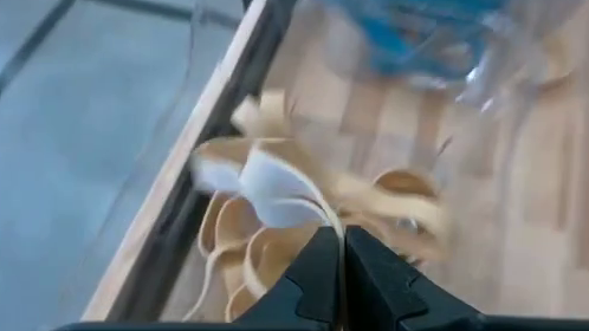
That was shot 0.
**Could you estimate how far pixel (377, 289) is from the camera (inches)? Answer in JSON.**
{"estimate_in": 2.7}

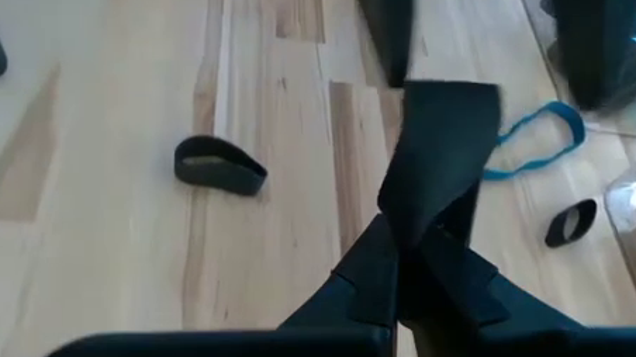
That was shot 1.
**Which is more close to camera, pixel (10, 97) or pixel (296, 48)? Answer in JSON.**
{"estimate": "pixel (10, 97)"}

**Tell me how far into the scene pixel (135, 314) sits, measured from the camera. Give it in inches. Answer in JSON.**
{"estimate_in": 10.5}

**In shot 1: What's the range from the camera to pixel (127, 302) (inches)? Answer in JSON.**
{"estimate_in": 10.6}

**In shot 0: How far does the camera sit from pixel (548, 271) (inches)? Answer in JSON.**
{"estimate_in": 8.8}

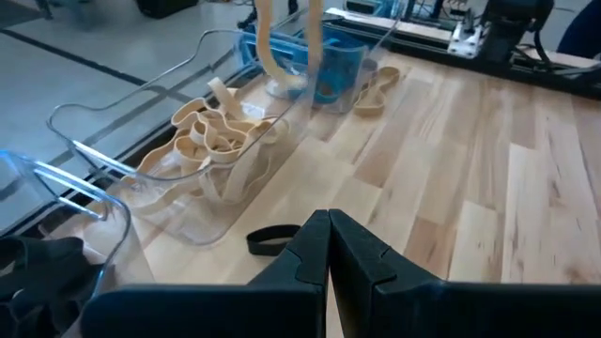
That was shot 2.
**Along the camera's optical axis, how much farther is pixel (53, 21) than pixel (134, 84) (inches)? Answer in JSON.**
{"estimate_in": 30.5}

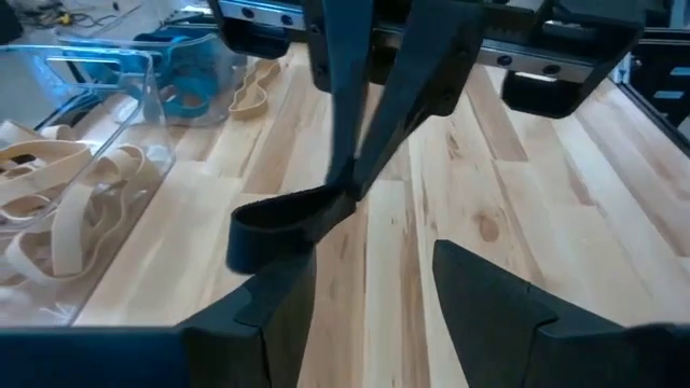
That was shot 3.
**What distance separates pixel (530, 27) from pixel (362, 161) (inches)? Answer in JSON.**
{"estimate_in": 3.6}

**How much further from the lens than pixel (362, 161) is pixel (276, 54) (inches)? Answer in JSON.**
{"estimate_in": 2.7}

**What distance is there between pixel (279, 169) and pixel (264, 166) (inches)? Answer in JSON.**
{"estimate_in": 0.7}

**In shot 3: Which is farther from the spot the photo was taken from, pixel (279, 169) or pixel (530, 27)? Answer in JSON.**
{"estimate": "pixel (279, 169)"}

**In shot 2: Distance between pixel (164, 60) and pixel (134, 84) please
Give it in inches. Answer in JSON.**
{"estimate_in": 16.3}

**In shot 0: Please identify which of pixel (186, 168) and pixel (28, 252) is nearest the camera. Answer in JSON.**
{"estimate": "pixel (186, 168)"}

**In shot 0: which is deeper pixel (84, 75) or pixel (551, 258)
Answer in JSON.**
{"estimate": "pixel (84, 75)"}

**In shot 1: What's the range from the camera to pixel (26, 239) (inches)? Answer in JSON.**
{"estimate_in": 10.7}

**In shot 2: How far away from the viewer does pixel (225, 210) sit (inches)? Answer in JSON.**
{"estimate_in": 12.5}

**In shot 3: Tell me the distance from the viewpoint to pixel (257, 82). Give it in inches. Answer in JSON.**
{"estimate_in": 19.1}

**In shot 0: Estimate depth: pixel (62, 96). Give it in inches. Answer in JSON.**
{"estimate_in": 57.6}

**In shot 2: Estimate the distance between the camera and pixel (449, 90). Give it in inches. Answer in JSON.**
{"estimate_in": 20.5}

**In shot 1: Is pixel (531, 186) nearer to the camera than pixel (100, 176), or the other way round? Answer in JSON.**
{"estimate": "pixel (100, 176)"}

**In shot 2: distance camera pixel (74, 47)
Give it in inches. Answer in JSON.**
{"estimate_in": 102.0}

